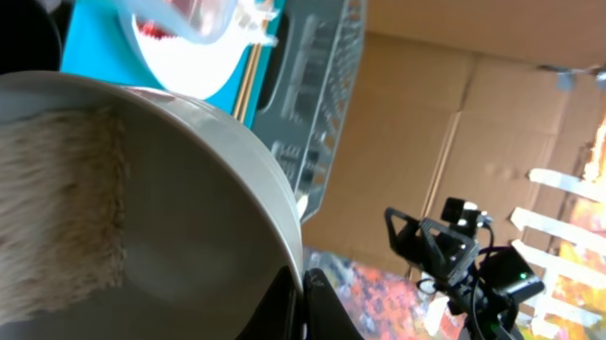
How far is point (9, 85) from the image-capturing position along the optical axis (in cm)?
8.2

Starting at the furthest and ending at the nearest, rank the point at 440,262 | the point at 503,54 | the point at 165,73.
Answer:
the point at 503,54 > the point at 440,262 > the point at 165,73

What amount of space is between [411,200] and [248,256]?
3.390ft

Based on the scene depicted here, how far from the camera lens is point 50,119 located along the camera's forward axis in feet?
0.348

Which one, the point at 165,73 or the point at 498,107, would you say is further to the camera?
the point at 498,107

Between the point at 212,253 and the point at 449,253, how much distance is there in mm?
388

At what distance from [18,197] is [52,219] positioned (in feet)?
0.048

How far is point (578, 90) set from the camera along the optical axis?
982mm

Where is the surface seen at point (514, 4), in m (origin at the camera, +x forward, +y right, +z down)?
(0.733, 0.485, -0.380)

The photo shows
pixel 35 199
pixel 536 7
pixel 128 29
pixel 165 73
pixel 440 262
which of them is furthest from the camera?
pixel 536 7

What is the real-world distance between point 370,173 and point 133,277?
101.5 cm

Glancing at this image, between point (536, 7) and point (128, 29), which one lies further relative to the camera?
point (536, 7)

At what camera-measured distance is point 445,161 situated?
106.3 centimetres

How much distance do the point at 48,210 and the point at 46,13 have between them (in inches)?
4.34

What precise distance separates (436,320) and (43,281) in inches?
47.70

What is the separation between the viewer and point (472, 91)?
103.7 centimetres

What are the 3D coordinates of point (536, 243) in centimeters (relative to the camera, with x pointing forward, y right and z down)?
(101.8, 73.8, 23.3)

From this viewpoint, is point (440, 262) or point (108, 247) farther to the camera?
point (440, 262)

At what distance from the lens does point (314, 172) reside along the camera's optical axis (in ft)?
2.997

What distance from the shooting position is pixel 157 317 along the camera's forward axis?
140mm

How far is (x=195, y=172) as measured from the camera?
12.8 cm

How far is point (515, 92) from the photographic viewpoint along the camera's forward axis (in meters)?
1.015

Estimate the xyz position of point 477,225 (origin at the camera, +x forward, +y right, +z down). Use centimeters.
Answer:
(48.8, 26.4, 8.4)
